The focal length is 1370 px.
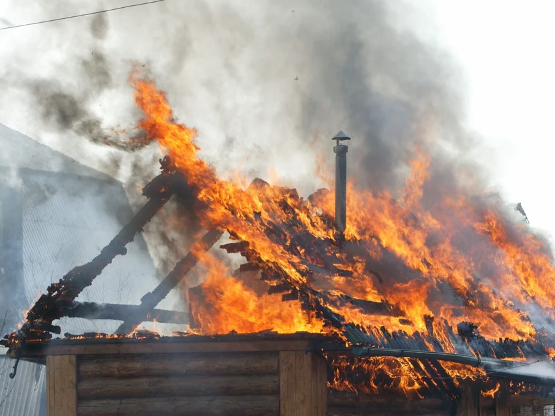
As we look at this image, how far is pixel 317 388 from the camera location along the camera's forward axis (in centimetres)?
2004

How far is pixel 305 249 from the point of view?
24.7 metres

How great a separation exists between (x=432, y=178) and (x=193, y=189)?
1281 centimetres

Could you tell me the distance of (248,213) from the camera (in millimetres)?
23769

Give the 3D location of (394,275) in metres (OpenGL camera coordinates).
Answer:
(2.18, -1.25, -25.49)

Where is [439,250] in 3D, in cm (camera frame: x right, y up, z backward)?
(343, -90, -2901)

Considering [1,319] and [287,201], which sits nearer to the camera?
[287,201]

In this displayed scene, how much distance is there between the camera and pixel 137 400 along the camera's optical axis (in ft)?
66.7

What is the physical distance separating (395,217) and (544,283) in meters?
3.66

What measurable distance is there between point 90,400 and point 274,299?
177 inches

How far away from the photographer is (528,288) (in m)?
29.7

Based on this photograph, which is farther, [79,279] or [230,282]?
[230,282]

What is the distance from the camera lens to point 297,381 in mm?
19780

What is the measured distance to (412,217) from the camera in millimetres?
30122

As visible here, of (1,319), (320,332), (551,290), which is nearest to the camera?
(320,332)

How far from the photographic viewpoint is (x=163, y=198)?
78.0ft

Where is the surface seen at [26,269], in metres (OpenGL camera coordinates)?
(-8.81, -2.17, -48.09)

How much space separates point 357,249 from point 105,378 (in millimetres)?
7398

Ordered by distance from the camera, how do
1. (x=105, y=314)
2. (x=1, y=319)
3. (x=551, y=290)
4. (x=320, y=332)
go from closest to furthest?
(x=320, y=332), (x=105, y=314), (x=551, y=290), (x=1, y=319)

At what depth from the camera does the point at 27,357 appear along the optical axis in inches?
825

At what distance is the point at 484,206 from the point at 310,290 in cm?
1389

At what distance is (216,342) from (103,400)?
78.1 inches
